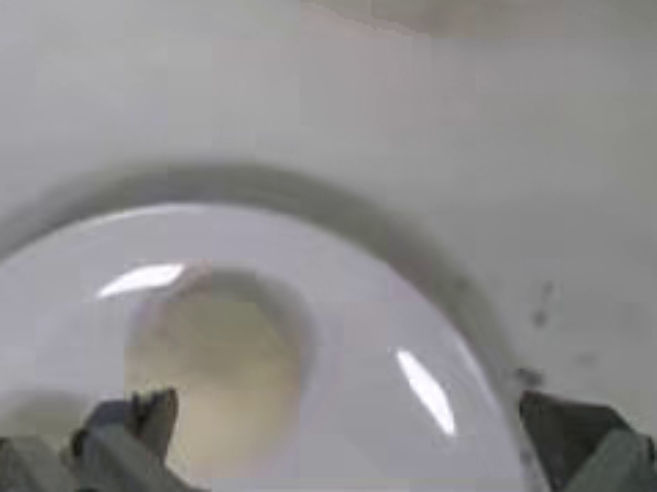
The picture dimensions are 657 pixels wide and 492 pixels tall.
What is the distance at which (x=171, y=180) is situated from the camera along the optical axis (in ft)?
1.46

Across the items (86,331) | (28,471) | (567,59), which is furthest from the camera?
(567,59)

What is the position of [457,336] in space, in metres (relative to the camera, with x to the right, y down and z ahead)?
(0.061, 0.042, 0.431)

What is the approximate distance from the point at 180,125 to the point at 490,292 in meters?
0.18

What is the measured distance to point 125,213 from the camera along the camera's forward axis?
41.3 cm

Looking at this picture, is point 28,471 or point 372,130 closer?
point 28,471

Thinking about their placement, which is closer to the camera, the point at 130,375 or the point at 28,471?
the point at 28,471

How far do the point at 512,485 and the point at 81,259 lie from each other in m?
0.23

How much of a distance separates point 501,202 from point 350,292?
0.09 m

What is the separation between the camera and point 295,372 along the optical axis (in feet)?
1.43

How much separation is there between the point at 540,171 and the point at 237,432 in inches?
7.90

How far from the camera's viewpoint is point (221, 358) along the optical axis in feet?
1.42

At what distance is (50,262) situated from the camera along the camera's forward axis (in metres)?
0.41

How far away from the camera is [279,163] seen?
45.0 centimetres

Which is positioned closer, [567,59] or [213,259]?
[213,259]

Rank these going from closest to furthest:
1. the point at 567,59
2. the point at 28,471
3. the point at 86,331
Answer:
1. the point at 28,471
2. the point at 86,331
3. the point at 567,59

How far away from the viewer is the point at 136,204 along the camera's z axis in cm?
44.0

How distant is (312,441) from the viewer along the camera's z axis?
437 mm

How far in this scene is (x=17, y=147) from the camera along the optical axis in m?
0.44

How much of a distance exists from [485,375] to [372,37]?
0.18 meters

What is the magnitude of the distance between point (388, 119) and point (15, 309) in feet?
0.67

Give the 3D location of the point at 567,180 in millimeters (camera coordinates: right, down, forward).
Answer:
(123, -34, 466)

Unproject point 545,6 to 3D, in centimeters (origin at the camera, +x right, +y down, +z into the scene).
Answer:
(11.4, -12.6, 47.1)
